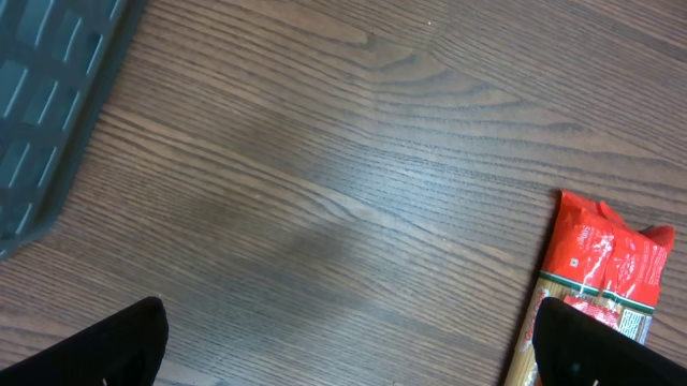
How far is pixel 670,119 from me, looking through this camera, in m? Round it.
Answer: Pixel 670,119 sits about 0.28 m away.
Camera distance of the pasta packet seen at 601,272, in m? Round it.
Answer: Maybe 0.25 m.
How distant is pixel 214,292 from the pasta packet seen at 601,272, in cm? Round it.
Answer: Somewhere around 28 cm.
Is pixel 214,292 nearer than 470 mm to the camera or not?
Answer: yep
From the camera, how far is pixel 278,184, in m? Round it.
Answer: Approximately 0.26 m.
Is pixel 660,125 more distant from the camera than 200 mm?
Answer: yep
